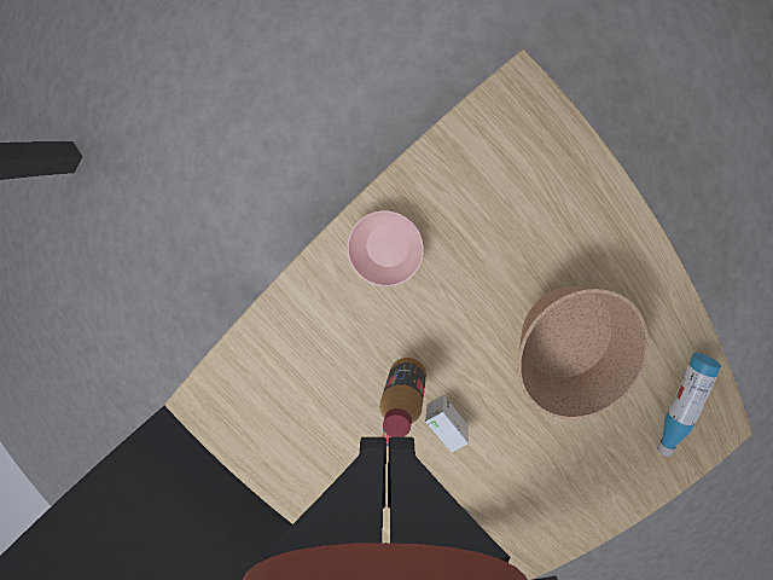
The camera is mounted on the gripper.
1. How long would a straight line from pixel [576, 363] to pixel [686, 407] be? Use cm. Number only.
19.2
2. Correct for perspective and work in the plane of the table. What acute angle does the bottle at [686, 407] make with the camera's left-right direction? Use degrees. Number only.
82
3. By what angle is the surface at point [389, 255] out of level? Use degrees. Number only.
0
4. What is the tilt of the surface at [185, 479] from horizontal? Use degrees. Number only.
90
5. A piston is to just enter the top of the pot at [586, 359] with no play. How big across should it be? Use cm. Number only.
15.3
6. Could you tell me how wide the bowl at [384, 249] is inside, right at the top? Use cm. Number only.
8.4
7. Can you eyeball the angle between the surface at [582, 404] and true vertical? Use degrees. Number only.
13
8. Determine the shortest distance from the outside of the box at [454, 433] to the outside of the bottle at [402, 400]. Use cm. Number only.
2.8
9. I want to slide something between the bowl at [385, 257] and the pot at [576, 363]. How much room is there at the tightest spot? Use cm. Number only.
13.9
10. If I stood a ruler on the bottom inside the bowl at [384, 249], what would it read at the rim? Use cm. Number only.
2.3
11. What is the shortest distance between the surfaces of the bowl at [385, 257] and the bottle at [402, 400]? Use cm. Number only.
10.4
